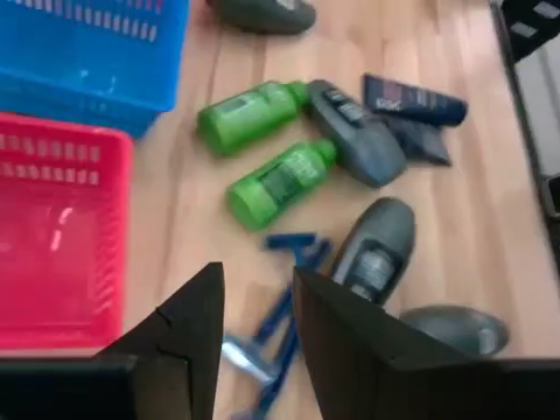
Where do I need to move, side to side and up and down, to be pointing at the blue basket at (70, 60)?
Answer: 0.122 meters to the left; 0.067 meters up
How far away along the pointing direction is the blue basket from the gripper fingertips?
Answer: 0.194 meters
